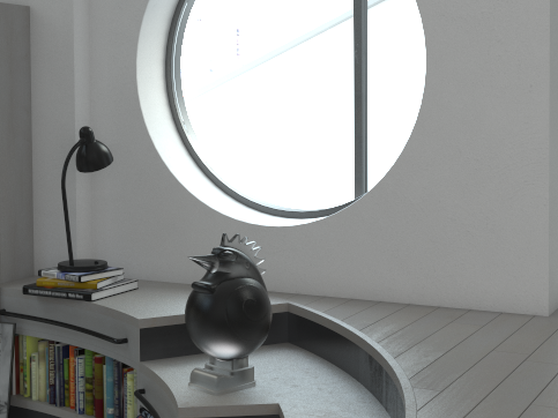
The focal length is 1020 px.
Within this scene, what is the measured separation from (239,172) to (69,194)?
2026 centimetres

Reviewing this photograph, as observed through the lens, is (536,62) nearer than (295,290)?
Yes

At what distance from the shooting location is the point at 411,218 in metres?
4.39

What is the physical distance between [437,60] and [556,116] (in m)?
0.53

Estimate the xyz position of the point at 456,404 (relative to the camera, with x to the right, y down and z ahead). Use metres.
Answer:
(0.50, 0.55, 2.97)

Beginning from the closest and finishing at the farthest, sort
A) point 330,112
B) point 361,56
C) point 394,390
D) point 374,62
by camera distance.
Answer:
point 394,390 → point 361,56 → point 330,112 → point 374,62

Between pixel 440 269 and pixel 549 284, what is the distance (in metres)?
0.44

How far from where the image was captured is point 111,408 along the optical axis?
446 cm

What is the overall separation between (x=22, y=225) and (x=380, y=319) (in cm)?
196

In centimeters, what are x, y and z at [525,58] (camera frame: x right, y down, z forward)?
(98, -61, 412)

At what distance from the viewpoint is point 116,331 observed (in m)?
4.31

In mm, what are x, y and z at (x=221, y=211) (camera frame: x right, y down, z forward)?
(-273, 12, 4820)

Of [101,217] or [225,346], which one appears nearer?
[225,346]

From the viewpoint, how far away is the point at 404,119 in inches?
1630

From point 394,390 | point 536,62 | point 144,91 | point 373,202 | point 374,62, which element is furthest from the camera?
point 374,62

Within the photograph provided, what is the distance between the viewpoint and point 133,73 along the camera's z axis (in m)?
4.96

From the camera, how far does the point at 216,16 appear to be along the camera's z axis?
3576 cm

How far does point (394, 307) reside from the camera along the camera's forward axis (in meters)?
4.35

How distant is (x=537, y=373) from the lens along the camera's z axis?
3.31m

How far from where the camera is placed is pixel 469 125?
167 inches

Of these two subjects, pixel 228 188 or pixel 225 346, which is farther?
pixel 228 188

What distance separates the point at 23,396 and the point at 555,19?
2949 millimetres

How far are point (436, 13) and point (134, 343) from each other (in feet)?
6.05
